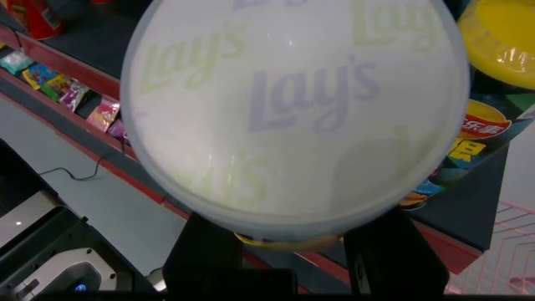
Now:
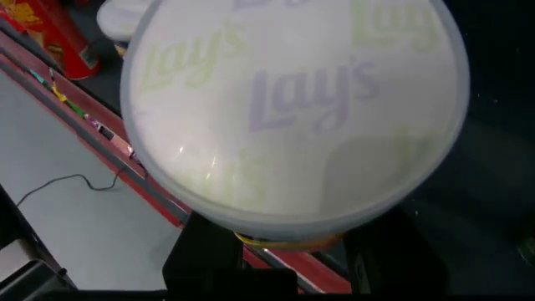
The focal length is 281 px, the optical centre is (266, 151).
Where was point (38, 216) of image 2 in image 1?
hidden
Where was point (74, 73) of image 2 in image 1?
[38, 34]
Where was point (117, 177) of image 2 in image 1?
[98, 165]
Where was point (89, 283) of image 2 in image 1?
hidden
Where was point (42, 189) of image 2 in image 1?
hidden
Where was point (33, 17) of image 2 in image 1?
out of view
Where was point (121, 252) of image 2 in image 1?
[108, 234]
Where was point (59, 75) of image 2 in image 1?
[26, 38]
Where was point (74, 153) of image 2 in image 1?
[54, 148]
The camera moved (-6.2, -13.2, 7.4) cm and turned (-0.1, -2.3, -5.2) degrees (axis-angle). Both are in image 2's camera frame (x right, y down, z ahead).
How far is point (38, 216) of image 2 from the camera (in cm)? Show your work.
Match in image 1: hidden, so can't triangulate
Estimated depth ≈ 132.6 cm
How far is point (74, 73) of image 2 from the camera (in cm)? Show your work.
Match in image 1: (38, 34)
Lens distortion: small
Corrected for the turn = (38, 34) rotated by (0.1, 2.3, 5.2) degrees = (67, 18)
Disparity in y = 18 − 73 = -55 px
Pixels from centre = 18 − 151 = -133 px
Depth = (focal length × move down − pixels from centre × move ahead) / disparity = (281 × (-13.2) − (-133) × 7.4) / (-55) = (-3709.2 − (-984.2)) / (-55) = -2725 / (-55) = 49.5 cm
